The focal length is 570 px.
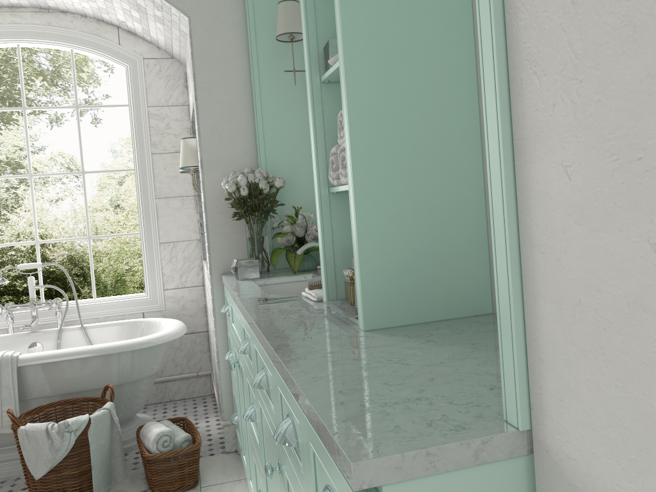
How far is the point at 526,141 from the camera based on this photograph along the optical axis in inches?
34.7

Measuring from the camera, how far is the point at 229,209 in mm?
3589

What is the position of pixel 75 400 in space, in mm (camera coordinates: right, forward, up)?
(-1520, 3413, -1074)

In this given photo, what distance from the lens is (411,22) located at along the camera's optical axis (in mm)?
1746

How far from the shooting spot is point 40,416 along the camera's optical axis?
10.9 feet

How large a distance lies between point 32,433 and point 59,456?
19 cm

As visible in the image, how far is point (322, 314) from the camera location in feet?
6.65

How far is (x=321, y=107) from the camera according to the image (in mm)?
2135

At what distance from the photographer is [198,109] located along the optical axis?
3531 mm

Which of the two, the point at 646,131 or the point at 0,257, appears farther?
the point at 0,257

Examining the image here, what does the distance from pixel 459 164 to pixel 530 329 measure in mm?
951

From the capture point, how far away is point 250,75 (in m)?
3.61

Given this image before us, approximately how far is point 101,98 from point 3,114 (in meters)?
1.48

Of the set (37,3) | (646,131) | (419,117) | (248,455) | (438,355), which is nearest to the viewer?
(646,131)

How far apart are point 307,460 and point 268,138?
2.58 meters

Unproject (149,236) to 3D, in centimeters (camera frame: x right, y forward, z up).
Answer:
(-145, 462, -12)

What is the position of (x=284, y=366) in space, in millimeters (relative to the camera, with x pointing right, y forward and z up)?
(-107, 1411, -360)

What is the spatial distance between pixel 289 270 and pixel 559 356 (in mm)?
2697

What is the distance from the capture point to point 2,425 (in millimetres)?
3318

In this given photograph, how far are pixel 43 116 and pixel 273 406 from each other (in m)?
8.81

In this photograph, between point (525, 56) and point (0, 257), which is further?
point (0, 257)

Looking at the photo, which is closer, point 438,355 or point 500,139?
point 500,139

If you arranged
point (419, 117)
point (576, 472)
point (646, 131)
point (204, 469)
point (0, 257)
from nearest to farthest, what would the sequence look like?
point (646, 131) < point (576, 472) < point (419, 117) < point (204, 469) < point (0, 257)
